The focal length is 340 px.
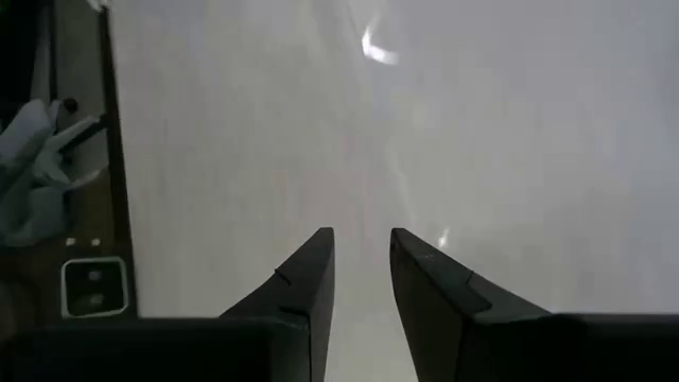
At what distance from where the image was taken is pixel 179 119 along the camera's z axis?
29.5 centimetres

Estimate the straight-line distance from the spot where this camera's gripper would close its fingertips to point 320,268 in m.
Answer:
0.04

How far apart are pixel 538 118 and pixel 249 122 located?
0.621 ft

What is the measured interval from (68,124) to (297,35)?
2.11 metres

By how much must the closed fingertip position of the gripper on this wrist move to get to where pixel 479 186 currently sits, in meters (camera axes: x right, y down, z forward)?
(0.066, -0.020, 0.075)

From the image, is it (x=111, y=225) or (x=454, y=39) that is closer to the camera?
(x=454, y=39)

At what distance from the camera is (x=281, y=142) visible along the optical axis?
0.24m

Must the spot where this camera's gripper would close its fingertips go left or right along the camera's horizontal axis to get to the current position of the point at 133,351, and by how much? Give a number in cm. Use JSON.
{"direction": "left", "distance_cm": 3.1}

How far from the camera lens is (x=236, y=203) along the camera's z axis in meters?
0.25

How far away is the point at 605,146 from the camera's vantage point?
16.3 centimetres

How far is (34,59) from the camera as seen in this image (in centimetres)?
209.7

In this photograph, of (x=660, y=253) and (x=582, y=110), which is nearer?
(x=660, y=253)

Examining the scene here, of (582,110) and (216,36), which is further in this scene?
(216,36)

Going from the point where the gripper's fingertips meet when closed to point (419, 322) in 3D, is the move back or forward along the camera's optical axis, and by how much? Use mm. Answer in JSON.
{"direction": "back", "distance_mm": 27}

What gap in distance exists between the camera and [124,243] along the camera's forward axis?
0.965 ft

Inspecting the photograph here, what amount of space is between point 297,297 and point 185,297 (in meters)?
0.23

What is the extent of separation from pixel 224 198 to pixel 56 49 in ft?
8.13

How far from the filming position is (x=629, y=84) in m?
0.16

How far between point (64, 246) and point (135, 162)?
87mm

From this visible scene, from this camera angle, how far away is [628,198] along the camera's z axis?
0.513 feet

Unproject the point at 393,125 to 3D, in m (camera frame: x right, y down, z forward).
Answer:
(0.034, -0.039, 0.211)

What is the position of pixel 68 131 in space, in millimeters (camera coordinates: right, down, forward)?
(-1400, -306, 1784)

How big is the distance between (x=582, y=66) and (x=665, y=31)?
3.4 cm

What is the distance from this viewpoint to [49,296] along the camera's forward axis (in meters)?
0.24

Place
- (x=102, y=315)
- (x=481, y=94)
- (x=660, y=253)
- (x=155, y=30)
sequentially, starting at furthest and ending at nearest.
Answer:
(x=155, y=30)
(x=102, y=315)
(x=481, y=94)
(x=660, y=253)

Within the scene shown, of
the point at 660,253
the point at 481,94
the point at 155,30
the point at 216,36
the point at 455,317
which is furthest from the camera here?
the point at 155,30

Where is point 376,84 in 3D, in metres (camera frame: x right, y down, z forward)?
(0.025, -0.067, 0.220)
